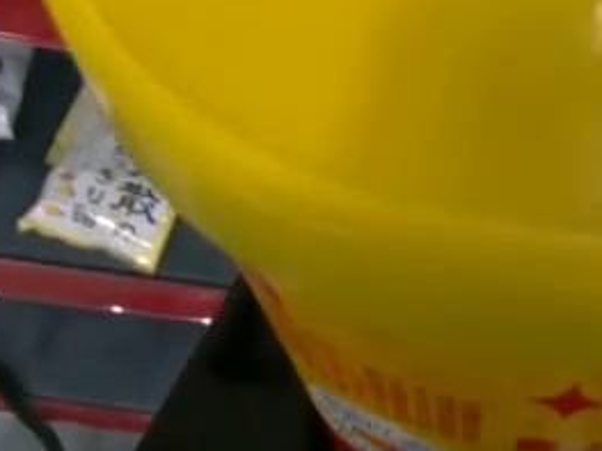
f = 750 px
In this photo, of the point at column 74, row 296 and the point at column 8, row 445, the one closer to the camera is the point at column 74, row 296.
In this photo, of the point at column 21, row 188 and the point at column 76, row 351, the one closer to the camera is the point at column 21, row 188.
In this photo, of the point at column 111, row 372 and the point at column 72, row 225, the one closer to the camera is the point at column 72, row 225.
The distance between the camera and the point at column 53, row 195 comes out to 29.4 inches.
